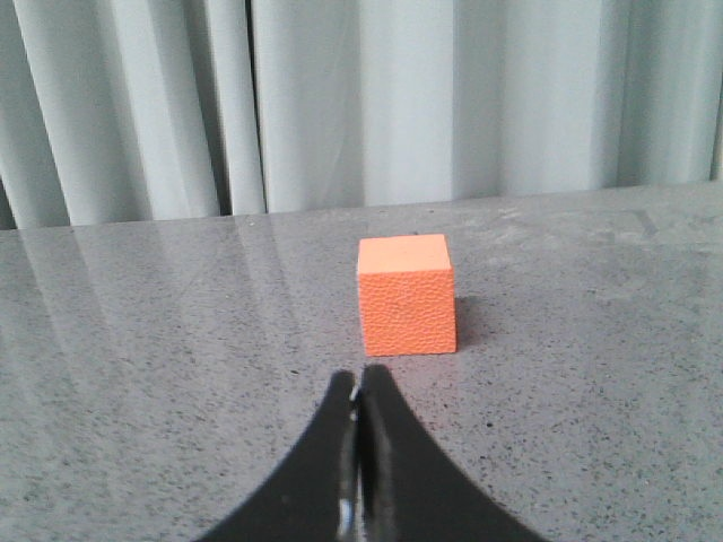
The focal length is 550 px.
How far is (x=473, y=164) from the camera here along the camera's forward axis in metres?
0.67

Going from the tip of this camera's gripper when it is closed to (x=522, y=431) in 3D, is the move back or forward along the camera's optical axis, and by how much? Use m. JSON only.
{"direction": "forward", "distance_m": 0.167}

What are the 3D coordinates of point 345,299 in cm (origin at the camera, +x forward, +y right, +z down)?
(44.6, -1.0, 3.4)

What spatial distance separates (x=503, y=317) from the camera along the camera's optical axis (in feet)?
1.30

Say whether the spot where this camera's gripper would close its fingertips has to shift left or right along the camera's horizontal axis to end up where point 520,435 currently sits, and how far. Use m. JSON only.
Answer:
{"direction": "right", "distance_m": 0.079}

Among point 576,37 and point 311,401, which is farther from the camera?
point 576,37

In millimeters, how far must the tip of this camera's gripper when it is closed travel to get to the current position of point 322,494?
47

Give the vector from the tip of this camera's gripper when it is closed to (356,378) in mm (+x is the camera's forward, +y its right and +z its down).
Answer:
(201, -4, 37)

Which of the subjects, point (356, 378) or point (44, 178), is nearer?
point (356, 378)

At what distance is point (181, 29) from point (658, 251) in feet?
1.77

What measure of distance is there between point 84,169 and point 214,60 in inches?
8.77

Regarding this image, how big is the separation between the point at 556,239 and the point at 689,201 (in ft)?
0.59

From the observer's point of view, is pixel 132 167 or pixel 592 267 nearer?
pixel 592 267

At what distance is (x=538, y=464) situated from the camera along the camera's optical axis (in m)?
0.26

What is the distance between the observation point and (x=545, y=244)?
51.5 cm

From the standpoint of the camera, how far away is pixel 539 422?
28.9 cm

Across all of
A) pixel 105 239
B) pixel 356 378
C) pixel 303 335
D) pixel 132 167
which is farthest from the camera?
pixel 132 167

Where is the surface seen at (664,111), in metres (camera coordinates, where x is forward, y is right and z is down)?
(0.643, 0.352, -0.168)

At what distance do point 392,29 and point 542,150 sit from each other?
0.22 metres

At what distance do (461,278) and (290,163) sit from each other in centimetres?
29.5

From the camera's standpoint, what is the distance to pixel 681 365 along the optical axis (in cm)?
32.4

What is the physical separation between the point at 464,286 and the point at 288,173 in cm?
30.8

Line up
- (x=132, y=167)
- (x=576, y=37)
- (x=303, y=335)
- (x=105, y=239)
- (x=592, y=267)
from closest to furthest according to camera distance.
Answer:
1. (x=303, y=335)
2. (x=592, y=267)
3. (x=576, y=37)
4. (x=105, y=239)
5. (x=132, y=167)

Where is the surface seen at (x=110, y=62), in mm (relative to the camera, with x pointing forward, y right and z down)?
(664, -293, -231)

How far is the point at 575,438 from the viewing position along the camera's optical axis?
0.28 m

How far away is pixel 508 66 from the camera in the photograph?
0.64m

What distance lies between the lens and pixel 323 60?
638 millimetres
